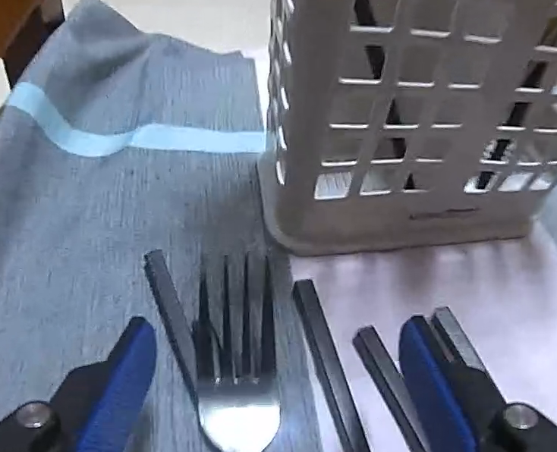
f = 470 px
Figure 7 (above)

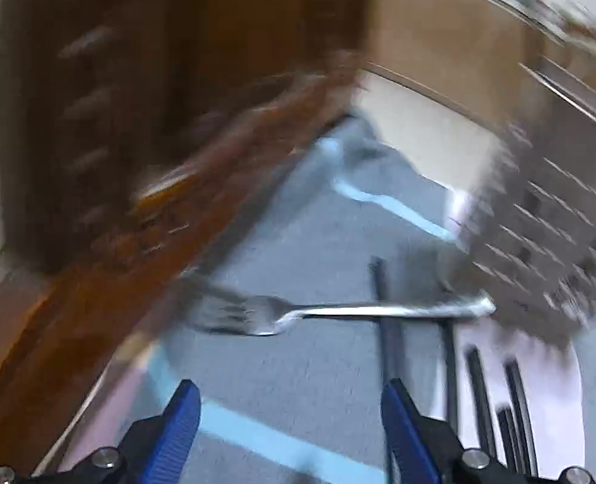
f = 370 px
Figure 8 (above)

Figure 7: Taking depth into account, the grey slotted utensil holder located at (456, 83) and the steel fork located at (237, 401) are 0.12 m apart.
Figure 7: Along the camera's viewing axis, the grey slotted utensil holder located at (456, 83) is 0.13 m out.
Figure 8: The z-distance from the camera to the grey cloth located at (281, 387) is 0.16 m.
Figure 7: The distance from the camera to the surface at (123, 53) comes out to 0.24 m.
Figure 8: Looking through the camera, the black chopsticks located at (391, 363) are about 0.18 m away.
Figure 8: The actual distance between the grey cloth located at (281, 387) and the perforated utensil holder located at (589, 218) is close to 0.20 m.
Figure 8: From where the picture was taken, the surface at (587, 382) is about 0.20 m away.
